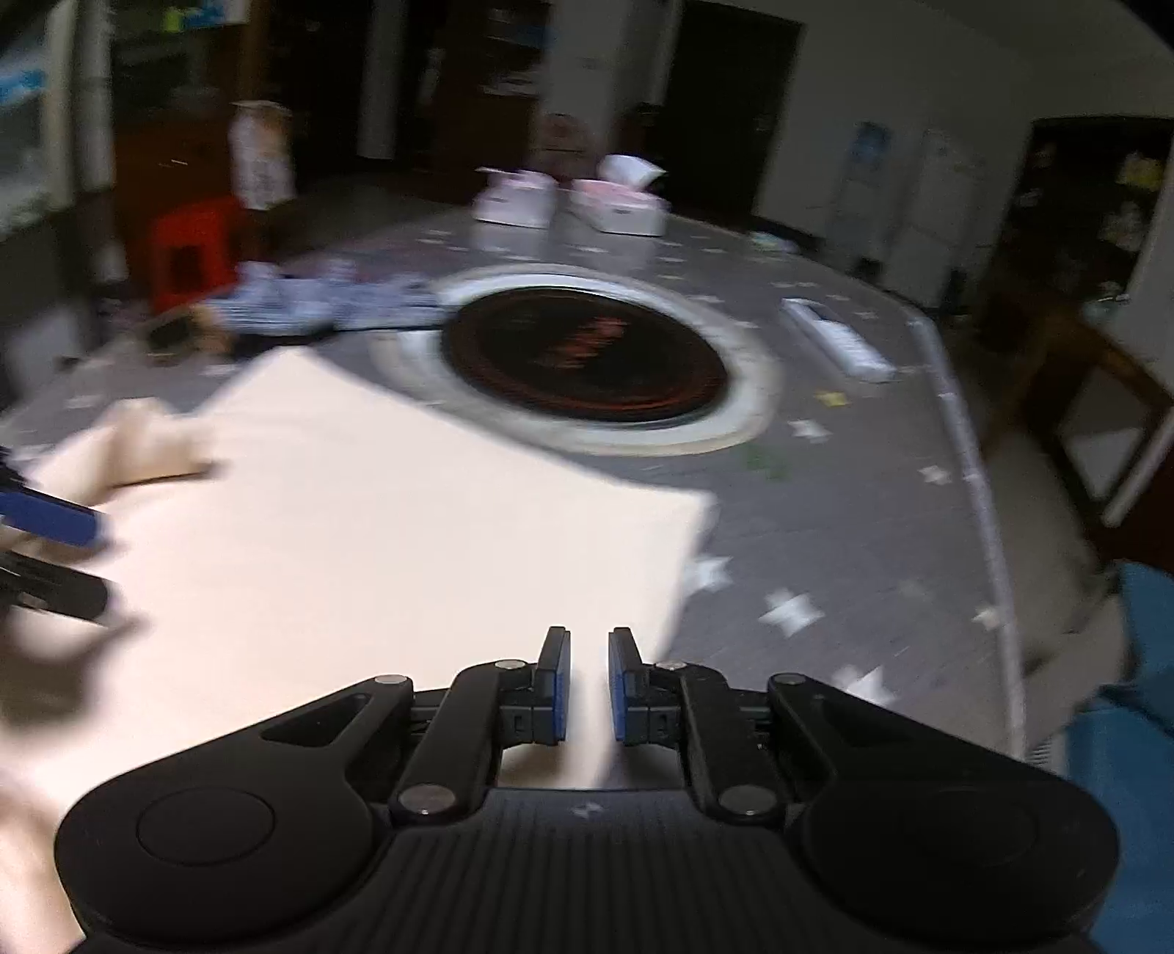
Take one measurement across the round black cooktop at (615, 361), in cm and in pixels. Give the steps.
Physical size: about 22.1 cm
Edge pixels: (443, 329), (726, 383)
Size in the image = sqrt((726 - 443)^2 + (383 - 329)^2) = 288 px
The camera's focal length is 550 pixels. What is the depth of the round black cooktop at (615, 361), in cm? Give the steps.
Distance = focal length * physical size / size in the image = 550 * 22.1 / 288 = 42.2 cm
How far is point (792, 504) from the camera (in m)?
0.298
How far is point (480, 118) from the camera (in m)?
2.945
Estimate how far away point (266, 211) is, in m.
1.640
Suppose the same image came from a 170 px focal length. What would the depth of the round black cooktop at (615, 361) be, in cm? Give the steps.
Distance = focal length * physical size / size in the image = 170 * 22.1 / 288 = 13.0 cm
